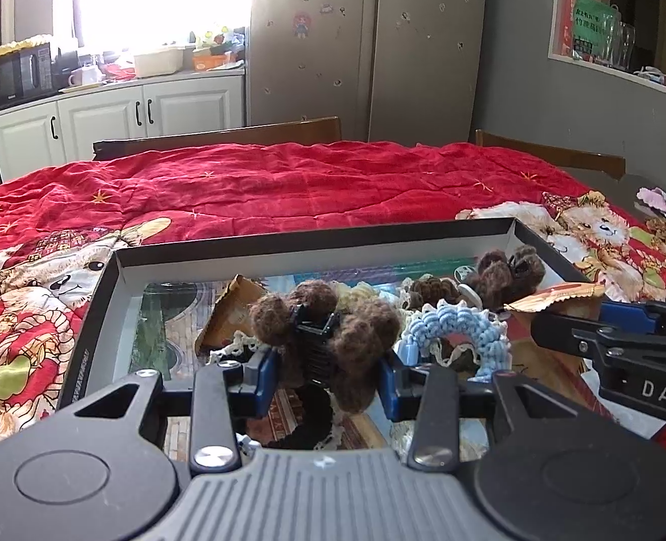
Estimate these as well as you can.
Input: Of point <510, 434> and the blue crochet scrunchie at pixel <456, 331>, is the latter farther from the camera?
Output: yes
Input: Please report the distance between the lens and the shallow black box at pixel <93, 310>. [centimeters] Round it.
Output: Roughly 18cm from the viewpoint.
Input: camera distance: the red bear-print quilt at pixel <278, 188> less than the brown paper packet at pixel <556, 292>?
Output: no
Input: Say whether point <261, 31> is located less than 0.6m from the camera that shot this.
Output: no
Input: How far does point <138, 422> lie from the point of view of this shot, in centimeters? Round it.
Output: Close to 7cm.
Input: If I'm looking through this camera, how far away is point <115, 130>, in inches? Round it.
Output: Roughly 55in from the viewpoint.
